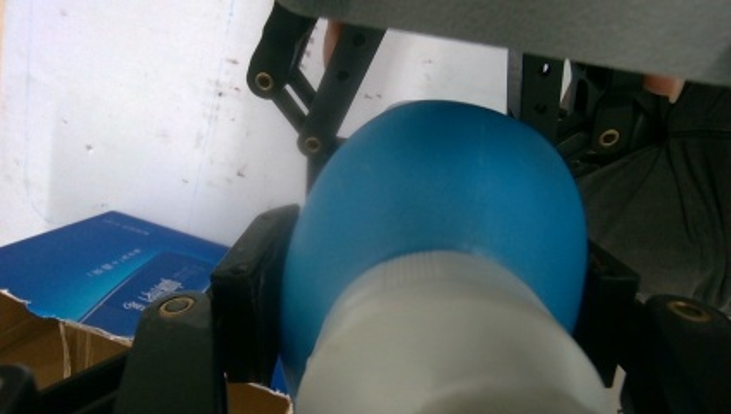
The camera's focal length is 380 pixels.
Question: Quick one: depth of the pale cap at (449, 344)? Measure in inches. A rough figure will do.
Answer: 2 in

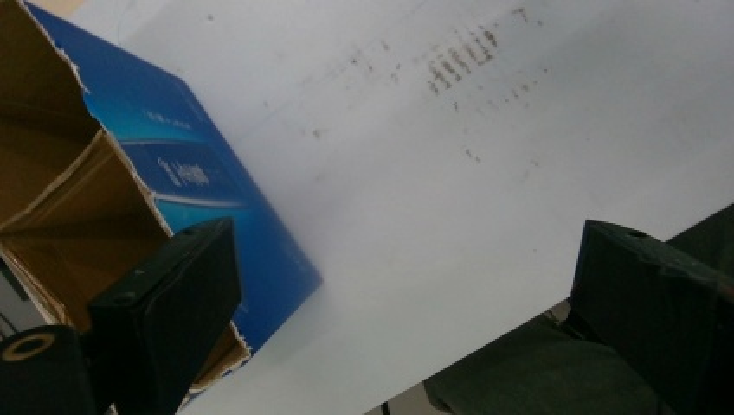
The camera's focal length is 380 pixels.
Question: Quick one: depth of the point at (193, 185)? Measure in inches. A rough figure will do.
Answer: 10 in

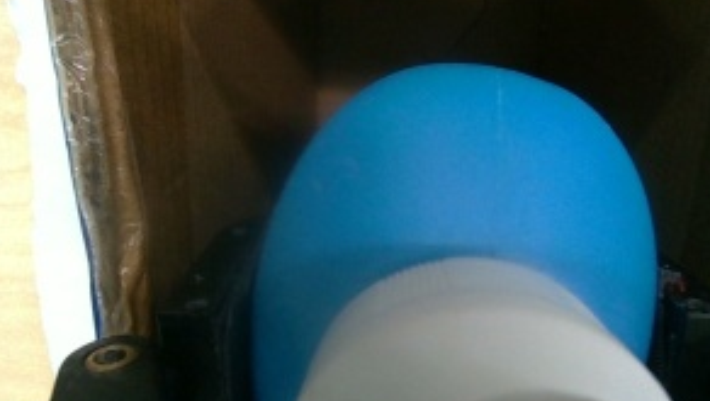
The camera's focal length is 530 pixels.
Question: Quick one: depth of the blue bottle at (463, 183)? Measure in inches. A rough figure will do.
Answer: 3 in

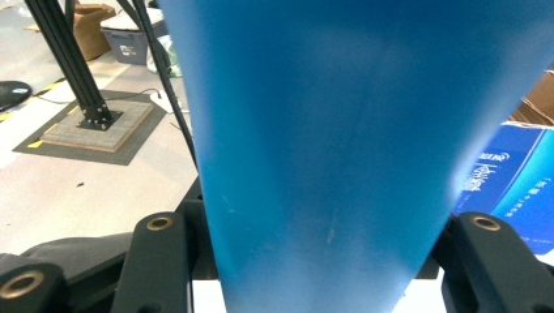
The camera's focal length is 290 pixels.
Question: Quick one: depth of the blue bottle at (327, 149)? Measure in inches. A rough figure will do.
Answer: 2 in

